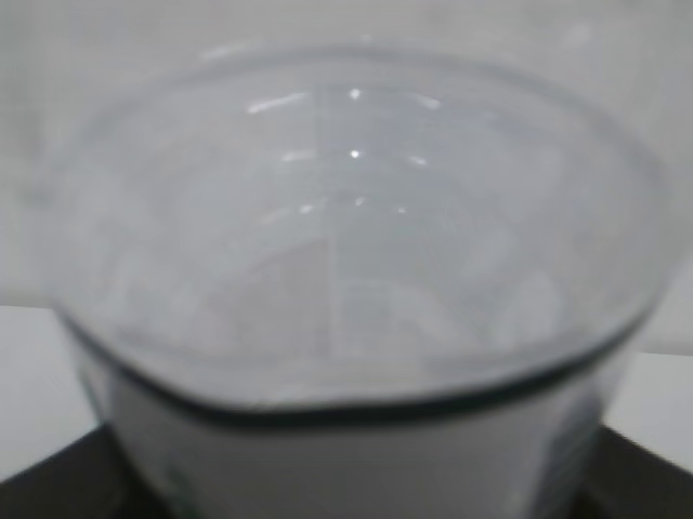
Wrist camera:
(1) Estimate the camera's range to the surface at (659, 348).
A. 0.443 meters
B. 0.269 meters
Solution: A.
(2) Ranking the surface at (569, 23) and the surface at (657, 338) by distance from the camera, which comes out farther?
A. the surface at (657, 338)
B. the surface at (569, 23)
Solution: A.
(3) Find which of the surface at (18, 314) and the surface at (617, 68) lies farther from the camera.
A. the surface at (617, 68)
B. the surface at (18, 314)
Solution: B.
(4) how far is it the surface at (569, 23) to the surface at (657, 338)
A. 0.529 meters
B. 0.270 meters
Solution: B.
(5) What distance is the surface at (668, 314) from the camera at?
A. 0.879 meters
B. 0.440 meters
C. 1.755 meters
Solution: B.
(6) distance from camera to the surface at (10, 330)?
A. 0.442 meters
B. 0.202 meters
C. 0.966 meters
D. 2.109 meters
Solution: A.
